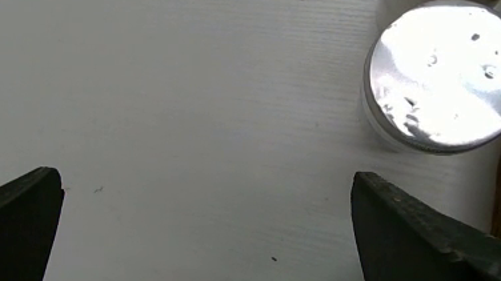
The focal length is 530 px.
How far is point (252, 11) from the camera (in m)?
0.36
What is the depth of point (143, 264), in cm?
37.2
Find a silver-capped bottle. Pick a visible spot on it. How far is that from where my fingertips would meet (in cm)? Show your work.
Where the fingertips would meet: at (202, 182), depth ≈ 14.9 cm
Silver-capped bottle: at (447, 68), depth ≈ 19.1 cm
Ahead = object depth − fingertip depth = 19.1 − 14.9 = 4.2 cm
Right of the fingertips ≈ 8.8 cm
Down from the fingertips ≈ -3.7 cm
Straight-line distance = √(ahead² + right² + down²) = √(4.2² + 8.8² + (-3.7)²) = 10.4 cm
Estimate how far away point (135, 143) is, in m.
0.38
